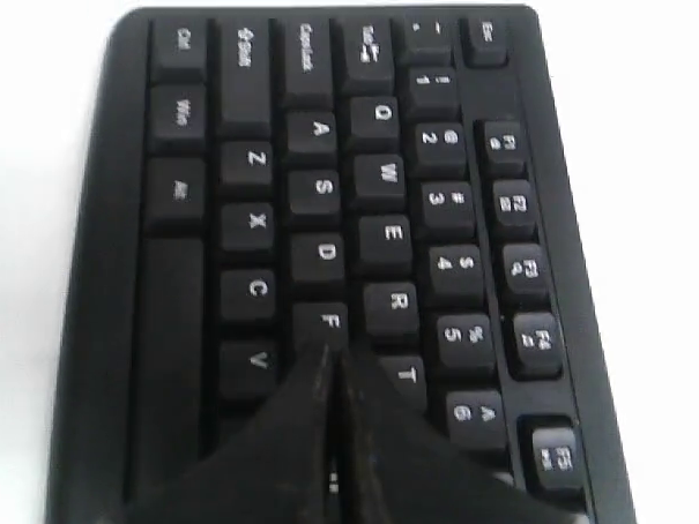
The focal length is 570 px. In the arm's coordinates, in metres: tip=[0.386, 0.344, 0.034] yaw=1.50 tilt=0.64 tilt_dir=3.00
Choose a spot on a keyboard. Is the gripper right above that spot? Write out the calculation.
Keyboard: pixel (335, 176)
Going straight down, the gripper lands at: (327, 413)
Offset right in the picture ≈ 0.002 m
Offset up in the picture ≈ 0.065 m
Picture right, in the arm's axes = (cos(yaw), sin(yaw)) = (cos(1.50), sin(1.50)) = (0.071, 0.997)
Picture up, in the arm's axes = (-sin(yaw), cos(yaw)) = (-0.997, 0.071)
Move = offset right · picture right + offset up · picture up = 0.002 · (0.071, 0.997) + 0.065 · (-0.997, 0.071) = (-0.065, 0.007) m
New position = tip + move = (0.386, 0.344) + (-0.065, 0.007) = (0.321, 0.351) m
Length of the move = √((-0.065)² + 0.007²) = 0.065 m
Lined up (within 0.02 m)? 0.065 ≥ 0.02, so no
